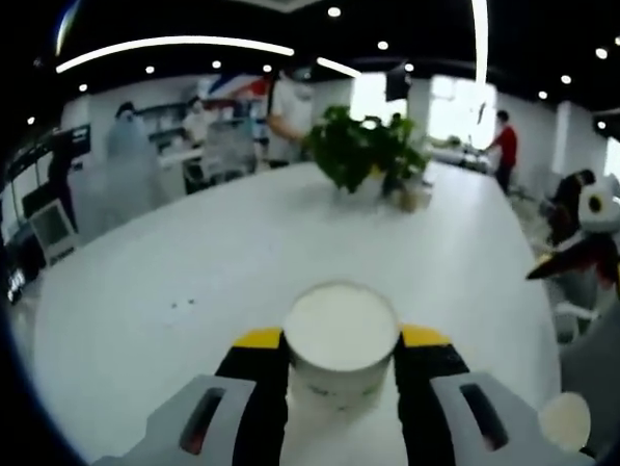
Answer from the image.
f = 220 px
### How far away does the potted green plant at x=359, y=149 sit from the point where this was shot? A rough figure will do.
53 cm.

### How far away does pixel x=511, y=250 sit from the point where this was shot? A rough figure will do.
41 cm.

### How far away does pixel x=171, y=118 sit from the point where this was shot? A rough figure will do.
345 cm.

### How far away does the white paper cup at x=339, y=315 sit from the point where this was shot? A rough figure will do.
10 cm.

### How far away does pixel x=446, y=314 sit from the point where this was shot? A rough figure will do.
28 cm.

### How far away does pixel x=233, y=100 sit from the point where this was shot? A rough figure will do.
425 cm.

